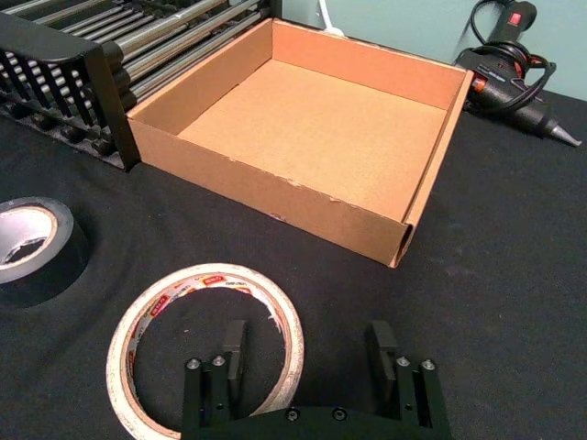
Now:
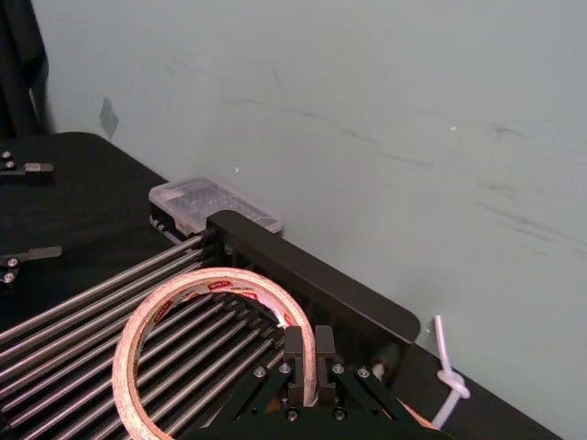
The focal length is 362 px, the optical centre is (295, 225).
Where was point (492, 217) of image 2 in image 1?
out of view
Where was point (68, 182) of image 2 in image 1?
out of view
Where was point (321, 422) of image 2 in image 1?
on the gripper
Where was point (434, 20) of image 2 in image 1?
out of view
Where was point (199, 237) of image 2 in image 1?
out of view
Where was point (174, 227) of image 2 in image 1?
out of view
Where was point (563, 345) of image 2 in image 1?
out of view
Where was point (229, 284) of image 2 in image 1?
moved
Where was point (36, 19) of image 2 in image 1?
out of view
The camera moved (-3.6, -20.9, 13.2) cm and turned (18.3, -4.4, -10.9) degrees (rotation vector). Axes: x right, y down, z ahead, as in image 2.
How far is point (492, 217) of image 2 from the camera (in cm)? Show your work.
In image 1: out of view, so can't triangulate
Depth: about 28.6 cm
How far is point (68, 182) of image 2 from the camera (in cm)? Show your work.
In image 1: out of view, so can't triangulate
Depth: about 54.4 cm
